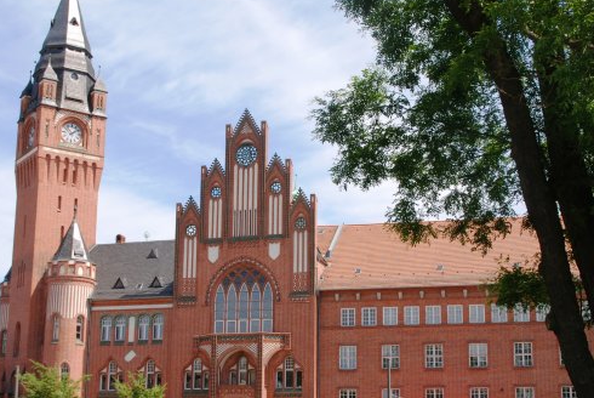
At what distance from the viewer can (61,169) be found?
7088 cm

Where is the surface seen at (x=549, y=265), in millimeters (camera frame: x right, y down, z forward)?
(3857, 1008, 14666)

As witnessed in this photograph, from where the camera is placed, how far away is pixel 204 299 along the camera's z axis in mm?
62295

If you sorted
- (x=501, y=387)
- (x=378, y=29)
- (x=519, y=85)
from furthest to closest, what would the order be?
(x=501, y=387) → (x=378, y=29) → (x=519, y=85)

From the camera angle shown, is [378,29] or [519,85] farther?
[378,29]

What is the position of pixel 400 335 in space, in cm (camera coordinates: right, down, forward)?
(642, 845, 5941)

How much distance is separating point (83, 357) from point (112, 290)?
5.07 meters

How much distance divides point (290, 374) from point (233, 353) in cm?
382

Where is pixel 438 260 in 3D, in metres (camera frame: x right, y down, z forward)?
(8.99, 3.90, 61.21)

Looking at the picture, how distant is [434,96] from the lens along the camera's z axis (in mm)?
17669

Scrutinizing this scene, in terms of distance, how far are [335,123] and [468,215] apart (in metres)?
3.27

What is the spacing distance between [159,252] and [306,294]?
14.6 meters

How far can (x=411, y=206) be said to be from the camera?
1951 cm

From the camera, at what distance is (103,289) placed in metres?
67.4

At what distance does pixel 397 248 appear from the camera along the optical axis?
63412 mm

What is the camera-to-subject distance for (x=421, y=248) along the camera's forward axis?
61998 millimetres

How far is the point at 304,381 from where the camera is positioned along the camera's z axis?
5909 cm

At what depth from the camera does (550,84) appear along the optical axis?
13406mm

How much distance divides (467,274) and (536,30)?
46.4 m

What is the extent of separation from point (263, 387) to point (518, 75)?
45855mm

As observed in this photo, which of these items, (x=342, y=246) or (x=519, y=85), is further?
(x=342, y=246)

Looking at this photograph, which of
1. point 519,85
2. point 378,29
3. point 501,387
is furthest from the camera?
point 501,387

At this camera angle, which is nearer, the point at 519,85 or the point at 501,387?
the point at 519,85
